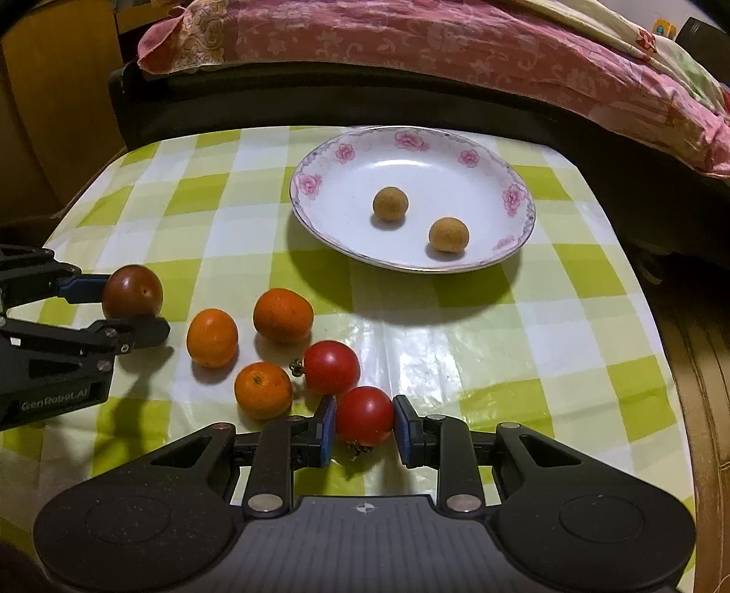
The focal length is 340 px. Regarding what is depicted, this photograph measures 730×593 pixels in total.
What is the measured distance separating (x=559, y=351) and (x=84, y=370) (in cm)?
25.5

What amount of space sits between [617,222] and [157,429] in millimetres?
576

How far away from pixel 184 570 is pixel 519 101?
42.4 cm

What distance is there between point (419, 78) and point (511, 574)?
1.270 ft

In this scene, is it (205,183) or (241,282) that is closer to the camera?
(241,282)

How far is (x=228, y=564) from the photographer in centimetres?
3.8

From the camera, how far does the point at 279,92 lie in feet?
0.97

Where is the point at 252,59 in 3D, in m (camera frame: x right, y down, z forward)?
(-0.126, -0.288, 0.271)

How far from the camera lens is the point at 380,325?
0.20 metres

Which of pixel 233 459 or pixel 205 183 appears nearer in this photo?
pixel 233 459

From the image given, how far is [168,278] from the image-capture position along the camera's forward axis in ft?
0.71

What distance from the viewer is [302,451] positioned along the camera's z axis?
9.3 cm

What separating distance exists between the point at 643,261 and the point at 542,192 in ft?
2.00

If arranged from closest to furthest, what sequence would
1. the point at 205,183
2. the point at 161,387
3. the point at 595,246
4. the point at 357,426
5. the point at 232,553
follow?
1. the point at 232,553
2. the point at 357,426
3. the point at 161,387
4. the point at 595,246
5. the point at 205,183

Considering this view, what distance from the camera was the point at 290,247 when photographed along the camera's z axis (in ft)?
0.77

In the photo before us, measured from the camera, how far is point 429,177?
270mm

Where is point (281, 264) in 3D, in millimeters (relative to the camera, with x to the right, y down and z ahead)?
(-59, -39, 227)

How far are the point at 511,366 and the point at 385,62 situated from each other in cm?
31.3

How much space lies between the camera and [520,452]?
0.07 metres

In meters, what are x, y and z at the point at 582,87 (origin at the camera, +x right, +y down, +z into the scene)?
(0.241, -0.263, 0.251)

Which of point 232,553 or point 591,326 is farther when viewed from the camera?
point 591,326

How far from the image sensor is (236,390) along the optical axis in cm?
15.9

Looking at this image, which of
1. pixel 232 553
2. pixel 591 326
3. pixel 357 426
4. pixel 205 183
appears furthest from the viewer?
pixel 205 183
